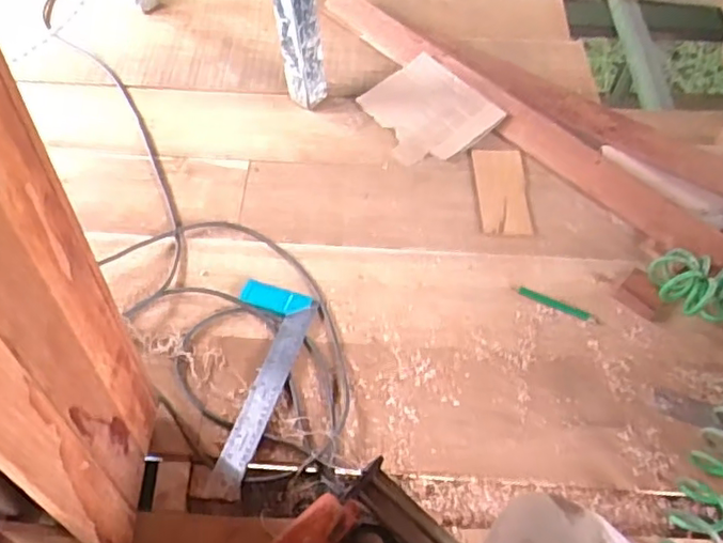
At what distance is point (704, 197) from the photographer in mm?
1042

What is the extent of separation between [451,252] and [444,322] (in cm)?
11.9

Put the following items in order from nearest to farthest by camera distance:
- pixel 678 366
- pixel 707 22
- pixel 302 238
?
pixel 678 366 → pixel 302 238 → pixel 707 22

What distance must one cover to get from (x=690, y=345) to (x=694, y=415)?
10.0cm

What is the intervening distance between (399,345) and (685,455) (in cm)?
37.3

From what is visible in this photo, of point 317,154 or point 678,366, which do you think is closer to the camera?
point 678,366

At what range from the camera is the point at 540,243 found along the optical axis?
102.1 centimetres

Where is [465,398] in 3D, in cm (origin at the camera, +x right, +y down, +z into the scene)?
(13.4, 16.5, 88.2)

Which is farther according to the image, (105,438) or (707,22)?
(707,22)

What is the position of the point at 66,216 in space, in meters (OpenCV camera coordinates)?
(-0.240, -0.045, 0.529)

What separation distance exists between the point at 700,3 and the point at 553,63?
396 mm

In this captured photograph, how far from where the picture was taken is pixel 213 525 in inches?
30.22

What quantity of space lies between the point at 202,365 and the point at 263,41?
0.66 meters

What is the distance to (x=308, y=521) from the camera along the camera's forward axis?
2.302 ft

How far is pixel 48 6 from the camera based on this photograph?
1289mm

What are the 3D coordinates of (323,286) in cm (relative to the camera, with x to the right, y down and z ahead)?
(-5.6, 2.2, 96.8)

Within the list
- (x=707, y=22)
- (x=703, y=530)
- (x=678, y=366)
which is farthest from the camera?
(x=707, y=22)

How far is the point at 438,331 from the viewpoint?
933 millimetres

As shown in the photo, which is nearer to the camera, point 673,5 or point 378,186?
point 378,186

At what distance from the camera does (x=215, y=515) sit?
793mm

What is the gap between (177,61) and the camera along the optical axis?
47.96 inches

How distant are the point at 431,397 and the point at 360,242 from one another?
26.7 centimetres

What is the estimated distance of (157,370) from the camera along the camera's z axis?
883 mm
